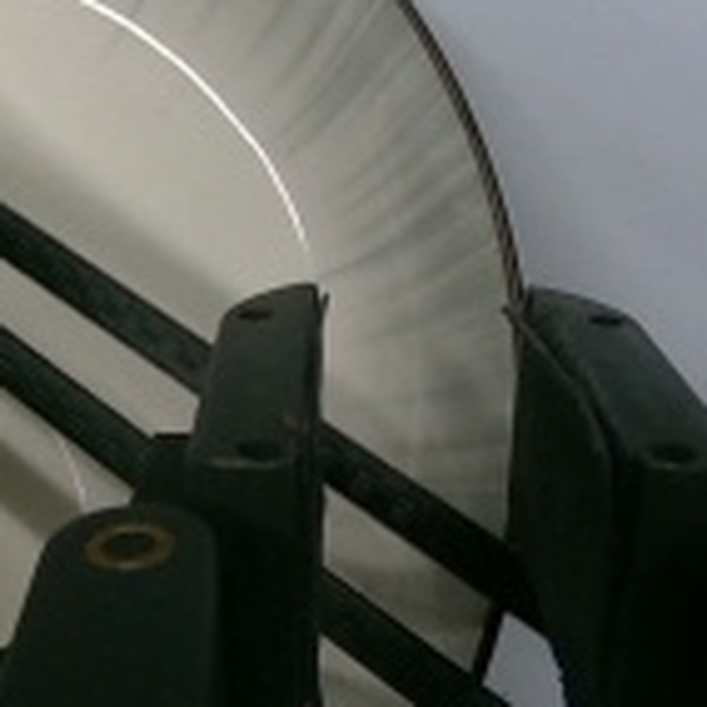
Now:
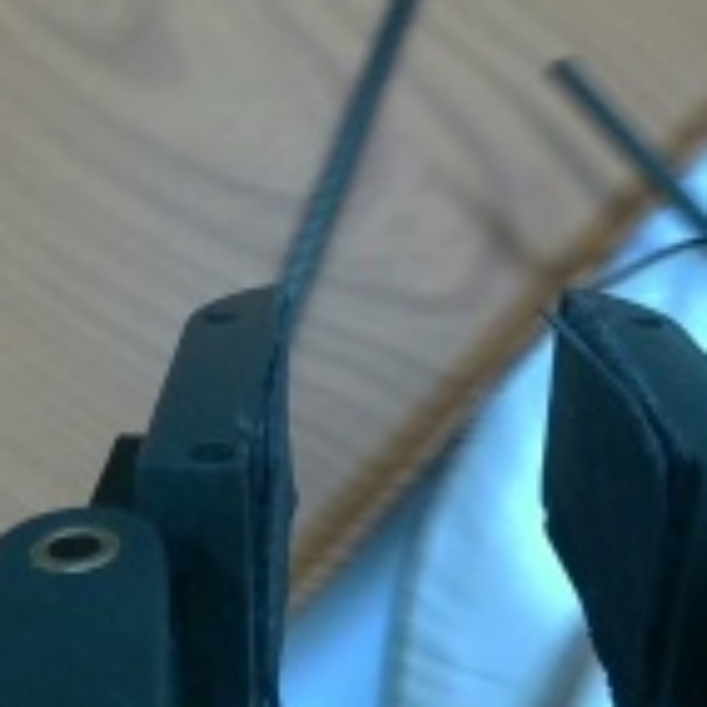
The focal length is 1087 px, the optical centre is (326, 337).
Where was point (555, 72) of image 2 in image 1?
out of view
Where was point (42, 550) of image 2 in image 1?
on the gripper
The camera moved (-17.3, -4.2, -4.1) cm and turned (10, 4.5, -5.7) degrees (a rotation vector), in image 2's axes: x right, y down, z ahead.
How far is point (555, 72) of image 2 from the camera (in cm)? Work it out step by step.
Same point in image 1: out of view, so can't triangulate
Depth by eye: about 22.7 cm
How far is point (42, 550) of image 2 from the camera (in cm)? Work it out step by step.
Same point in image 1: it moves with the camera, so can't triangulate
Depth by eye: about 7.1 cm
